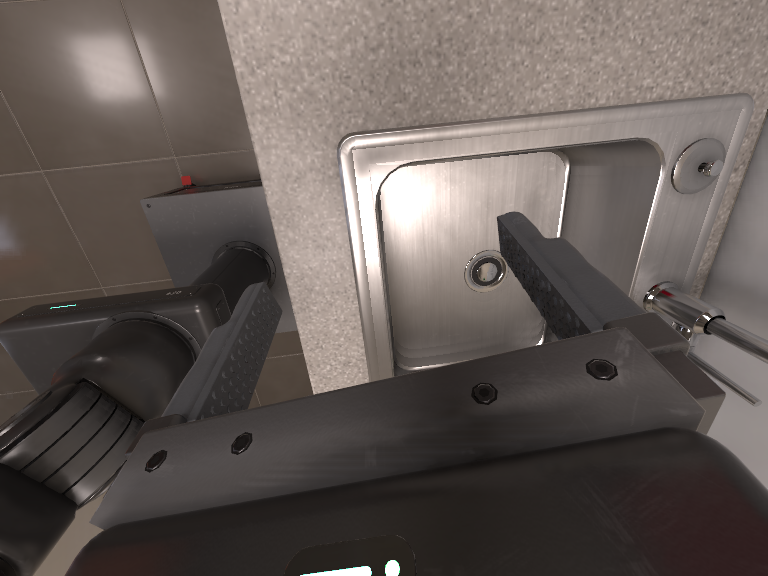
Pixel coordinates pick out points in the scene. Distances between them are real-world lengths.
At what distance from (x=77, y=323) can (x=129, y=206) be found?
2.955ft

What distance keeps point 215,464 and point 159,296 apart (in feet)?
1.96

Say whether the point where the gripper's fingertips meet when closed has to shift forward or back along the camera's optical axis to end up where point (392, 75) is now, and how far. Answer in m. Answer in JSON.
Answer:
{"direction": "forward", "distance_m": 0.188}

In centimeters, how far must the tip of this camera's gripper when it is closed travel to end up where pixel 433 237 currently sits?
46.4

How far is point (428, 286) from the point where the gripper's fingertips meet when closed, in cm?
49.7

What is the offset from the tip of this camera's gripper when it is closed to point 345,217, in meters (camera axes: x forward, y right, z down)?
(0.245, -0.046, -0.077)

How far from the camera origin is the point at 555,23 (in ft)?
1.11

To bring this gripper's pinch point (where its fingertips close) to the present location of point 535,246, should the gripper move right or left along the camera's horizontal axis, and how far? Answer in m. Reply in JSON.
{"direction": "right", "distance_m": 0.055}

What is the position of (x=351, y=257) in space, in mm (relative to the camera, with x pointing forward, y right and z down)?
(422, -42, -40)

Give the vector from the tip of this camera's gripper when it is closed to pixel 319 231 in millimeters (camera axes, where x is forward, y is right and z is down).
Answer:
(249, -79, -61)

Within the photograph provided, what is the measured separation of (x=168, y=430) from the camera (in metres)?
0.08

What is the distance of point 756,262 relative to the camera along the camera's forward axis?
428mm

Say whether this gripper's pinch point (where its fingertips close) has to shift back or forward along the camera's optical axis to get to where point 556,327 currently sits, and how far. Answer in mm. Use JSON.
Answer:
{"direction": "back", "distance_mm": 51}

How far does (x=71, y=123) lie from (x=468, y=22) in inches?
54.48

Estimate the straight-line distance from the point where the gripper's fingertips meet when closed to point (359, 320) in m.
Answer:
0.32

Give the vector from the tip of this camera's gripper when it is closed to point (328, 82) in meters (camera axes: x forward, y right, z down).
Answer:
(0.184, -0.056, -0.205)

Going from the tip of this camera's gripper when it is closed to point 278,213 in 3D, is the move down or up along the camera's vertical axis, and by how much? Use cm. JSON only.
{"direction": "up", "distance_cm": 8.0}

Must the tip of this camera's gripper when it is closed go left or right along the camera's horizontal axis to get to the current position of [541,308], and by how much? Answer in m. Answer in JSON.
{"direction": "right", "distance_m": 0.057}

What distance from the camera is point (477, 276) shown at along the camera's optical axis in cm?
64.2

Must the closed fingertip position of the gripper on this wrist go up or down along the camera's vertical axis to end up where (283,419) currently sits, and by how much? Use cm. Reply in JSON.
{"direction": "down", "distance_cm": 3.8}
